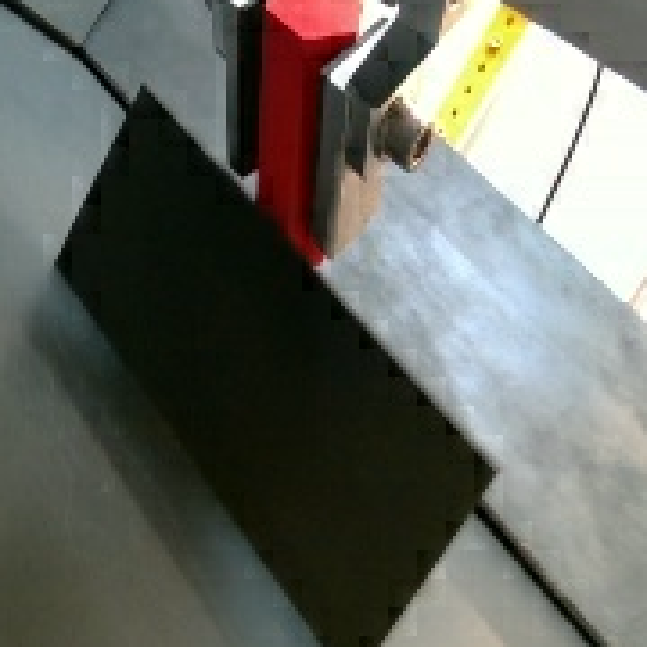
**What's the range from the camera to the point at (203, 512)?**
That's 12.9 cm.

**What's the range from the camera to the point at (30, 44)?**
That's 35.3 cm.

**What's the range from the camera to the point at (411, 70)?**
That's 10.3 cm.

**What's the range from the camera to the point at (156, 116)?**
That's 14.7 cm.

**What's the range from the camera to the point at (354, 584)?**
That's 12.8 cm.

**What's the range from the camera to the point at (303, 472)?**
That's 13.3 cm.

